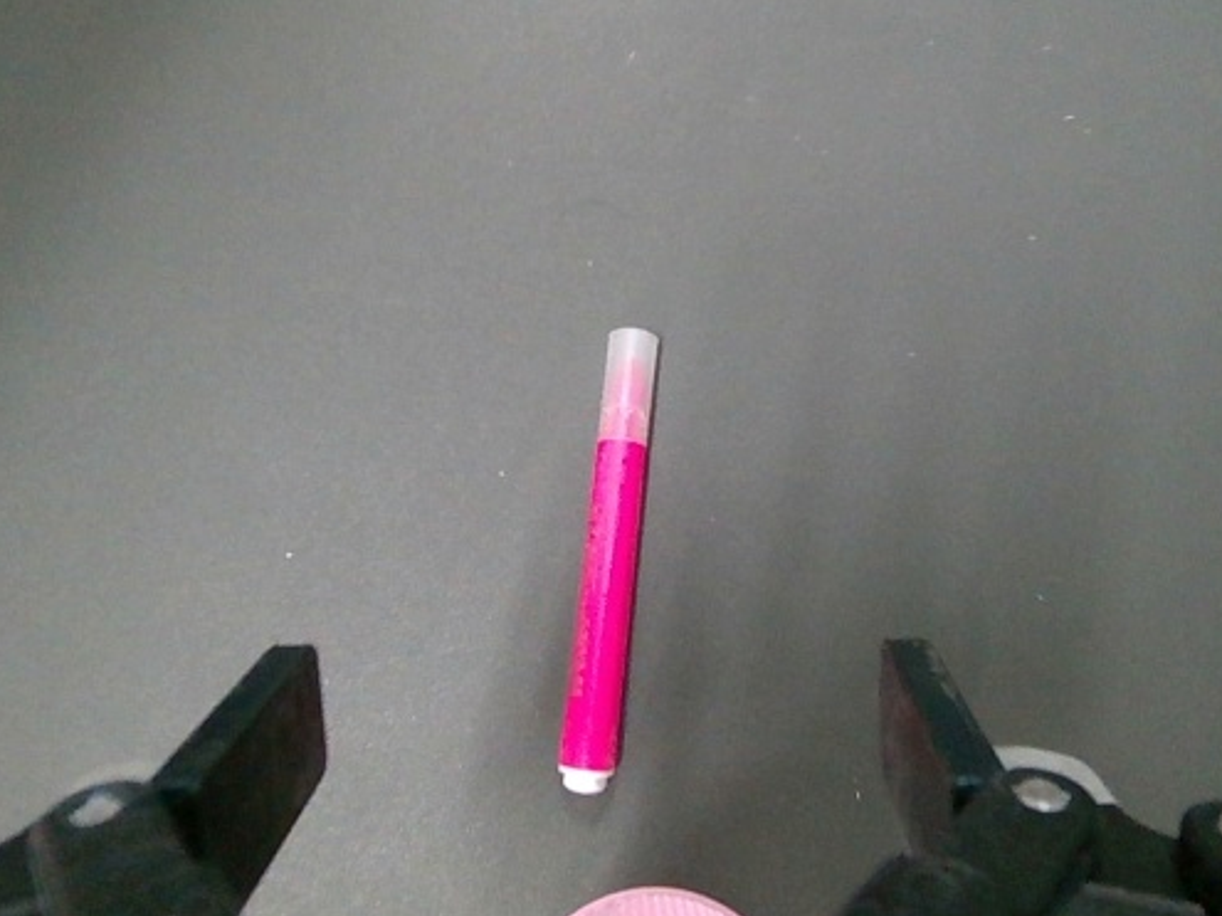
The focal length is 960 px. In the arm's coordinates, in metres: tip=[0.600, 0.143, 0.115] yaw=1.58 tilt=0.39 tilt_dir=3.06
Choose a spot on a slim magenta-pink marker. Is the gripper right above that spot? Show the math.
Slim magenta-pink marker: at (598, 670)
Going straight down, the gripper lands at: (617, 677)
Gap right in the picture ≈ -0.005 m
Gap up in the picture ≈ 0.002 m
Picture right, in the arm's axes = (cos(yaw), sin(yaw)) = (cos(1.58), sin(1.58)) = (-0.009, 1.000)
Picture up, in the arm's axes = (-sin(yaw), cos(yaw)) = (-1.000, -0.009)
Move = gap right · picture right + gap up · picture up = -0.005 · (-0.009, 1.000) + 0.002 · (-1.000, -0.009) = (-0.002, -0.005) m
Target = tip + move = (0.600, 0.143) + (-0.002, -0.005) = (0.598, 0.138) m
Length of the move = √((-0.002)² + (-0.005)²) = 0.005 m
Lined up (within 0.02 m)? 0.005 < 0.02, so yes
